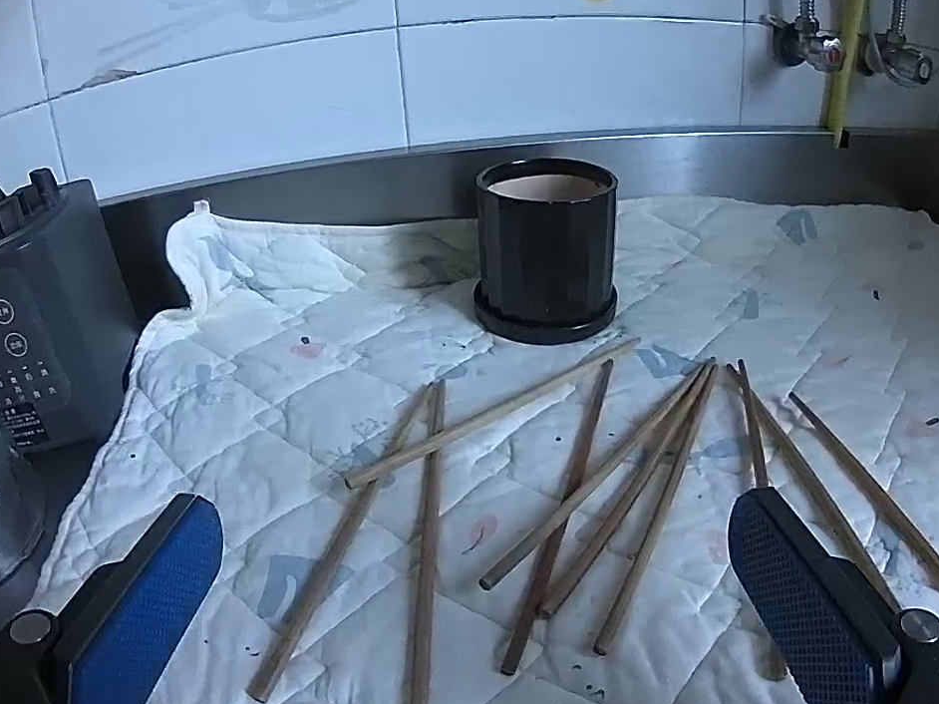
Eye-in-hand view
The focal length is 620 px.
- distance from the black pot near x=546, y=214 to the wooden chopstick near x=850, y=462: 9.9 inches
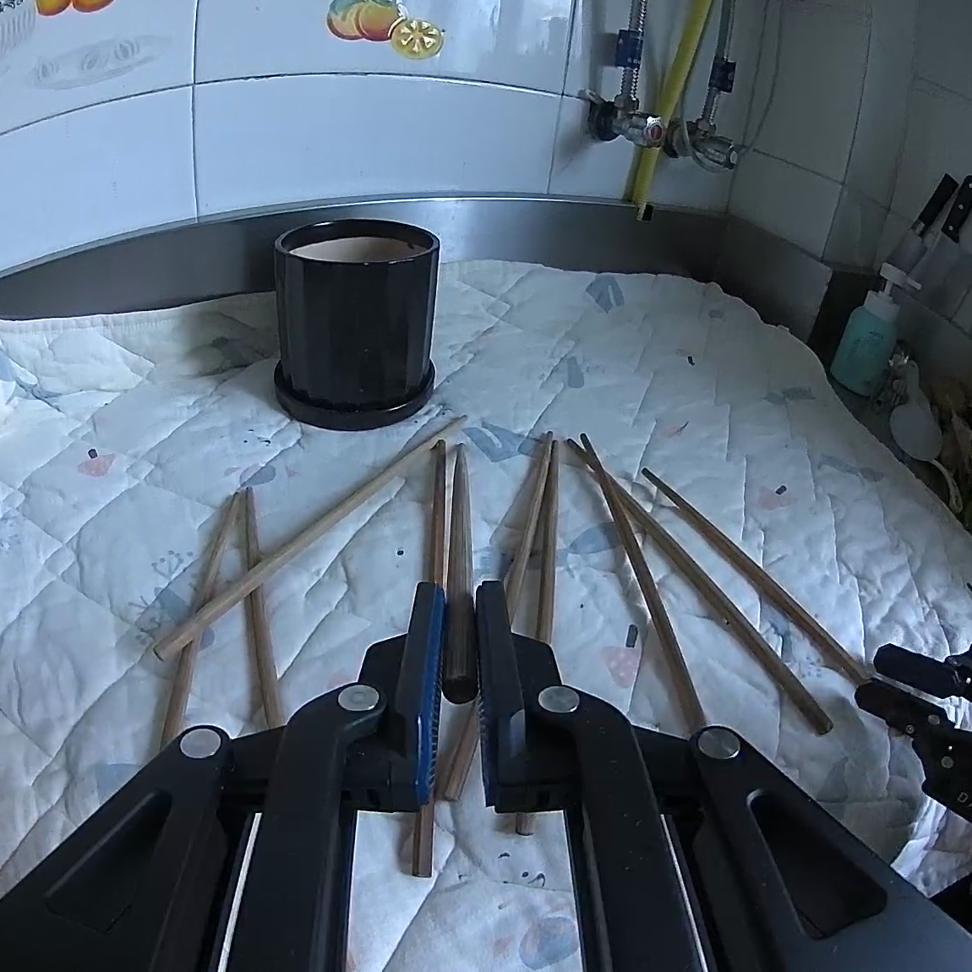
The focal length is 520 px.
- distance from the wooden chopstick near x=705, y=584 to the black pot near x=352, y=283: 9.8 inches
